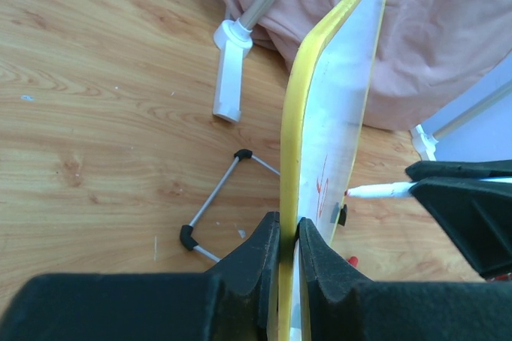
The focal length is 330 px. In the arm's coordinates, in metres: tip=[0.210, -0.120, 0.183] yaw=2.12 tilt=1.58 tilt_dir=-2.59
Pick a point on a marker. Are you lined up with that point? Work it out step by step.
Marker: pixel (394, 189)
Where the gripper would land if lowered vertically: (289, 223)
Offset right in the picture ≈ 0.065 m
Offset up in the picture ≈ 0.042 m
Picture right, in the arm's axes = (cos(yaw), sin(yaw)) = (cos(2.12), sin(2.12)) = (-0.522, 0.853)
Picture up, in the arm's axes = (-sin(yaw), cos(yaw)) = (-0.853, -0.522)
Move = offset right × picture right + offset up × picture up = 0.065 × (-0.522, 0.853) + 0.042 × (-0.853, -0.522) = (-0.070, 0.034) m
Goal = tip + move = (0.210, -0.120) + (-0.070, 0.034) = (0.140, -0.086) m
Length of the move = √((-0.070)² + 0.034²) = 0.078 m
Lined up (within 0.02 m)? 0.078 ≥ 0.02, so no
